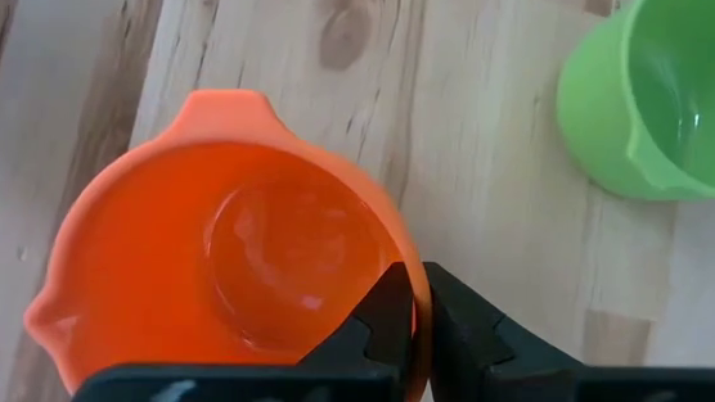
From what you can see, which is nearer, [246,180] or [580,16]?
[246,180]

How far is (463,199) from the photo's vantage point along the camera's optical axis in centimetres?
16.2

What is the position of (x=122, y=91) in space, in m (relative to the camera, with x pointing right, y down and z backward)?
(-0.081, -0.038, -0.150)

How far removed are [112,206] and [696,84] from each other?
218mm

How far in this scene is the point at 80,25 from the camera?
0.491 ft

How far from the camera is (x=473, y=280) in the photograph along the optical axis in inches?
6.31

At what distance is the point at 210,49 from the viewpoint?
15.5cm

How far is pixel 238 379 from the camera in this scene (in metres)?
0.04

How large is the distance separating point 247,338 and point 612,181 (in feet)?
0.46

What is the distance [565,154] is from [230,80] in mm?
136

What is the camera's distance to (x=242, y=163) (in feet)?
0.40

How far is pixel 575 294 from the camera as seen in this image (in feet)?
0.54

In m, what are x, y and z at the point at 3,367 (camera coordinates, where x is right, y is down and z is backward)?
(-0.113, 0.054, -0.138)

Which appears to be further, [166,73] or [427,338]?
[166,73]

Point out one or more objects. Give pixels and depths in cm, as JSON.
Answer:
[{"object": "green cup", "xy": [687, 85], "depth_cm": 17.1}, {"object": "salmon cup", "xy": [243, 252], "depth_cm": 13.5}]

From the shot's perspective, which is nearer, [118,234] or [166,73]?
[118,234]

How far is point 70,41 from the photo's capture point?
14.9 centimetres

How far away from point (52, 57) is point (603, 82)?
0.18 metres
